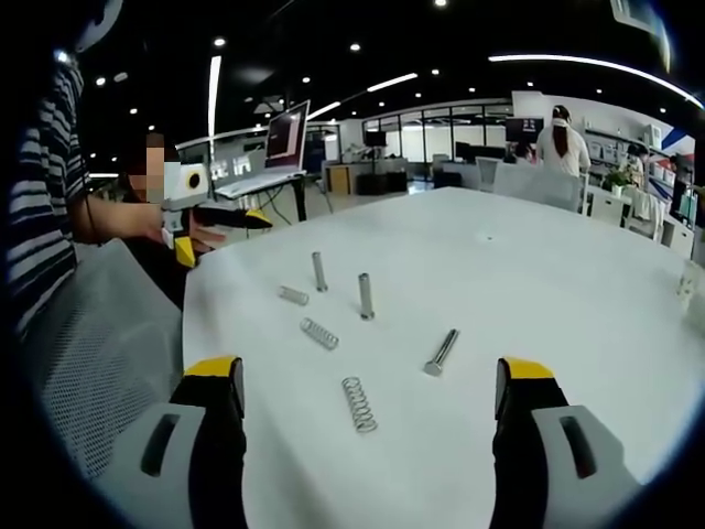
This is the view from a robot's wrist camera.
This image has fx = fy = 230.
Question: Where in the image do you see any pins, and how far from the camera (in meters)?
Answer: [366, 298], 0.3 m

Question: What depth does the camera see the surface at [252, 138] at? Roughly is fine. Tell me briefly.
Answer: Close to 4.7 m.

